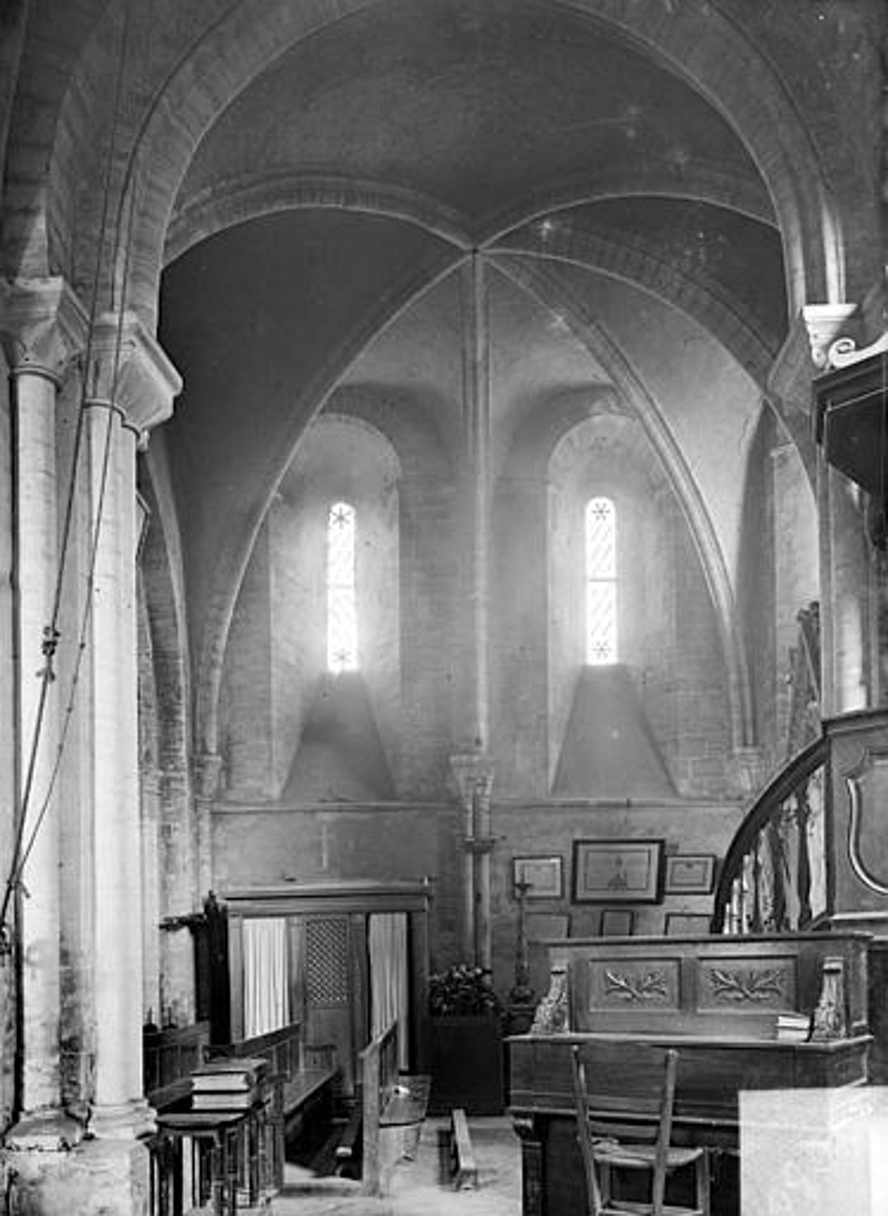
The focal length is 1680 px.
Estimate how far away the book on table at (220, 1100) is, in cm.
900.8
